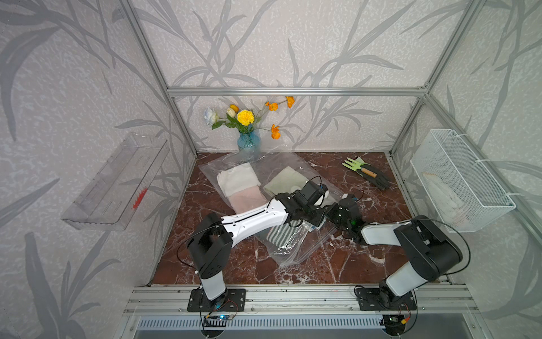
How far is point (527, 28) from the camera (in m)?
0.588
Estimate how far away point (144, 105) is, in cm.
84.4
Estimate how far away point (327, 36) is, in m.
0.812
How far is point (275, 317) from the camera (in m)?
0.719
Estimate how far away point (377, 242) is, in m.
0.633
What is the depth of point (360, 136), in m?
1.197
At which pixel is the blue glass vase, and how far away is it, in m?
(247, 143), 1.128 m
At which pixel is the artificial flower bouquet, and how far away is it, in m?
(244, 120), 0.923 m
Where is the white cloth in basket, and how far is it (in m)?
(453, 210), 0.739 m
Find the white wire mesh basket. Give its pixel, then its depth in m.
(472, 200), 0.609 m
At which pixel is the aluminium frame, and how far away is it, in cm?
(454, 300), 76.0 cm
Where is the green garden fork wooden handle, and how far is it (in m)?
(365, 171), 1.122 m
